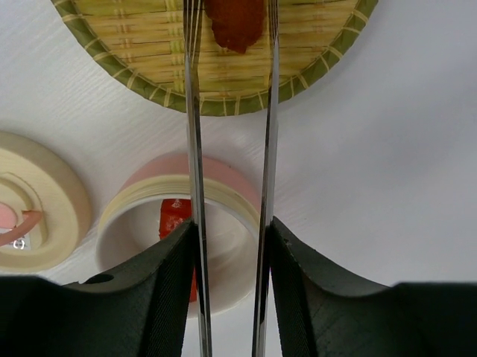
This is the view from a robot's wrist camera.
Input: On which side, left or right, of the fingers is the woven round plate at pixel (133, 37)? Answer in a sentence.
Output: In this image, the woven round plate at pixel (133, 37) sits on the gripper's left.
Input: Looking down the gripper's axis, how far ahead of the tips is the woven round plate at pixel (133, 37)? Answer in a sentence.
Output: Counting only the direction the gripper points, the woven round plate at pixel (133, 37) is ahead of the jaw tips by 8.7cm.
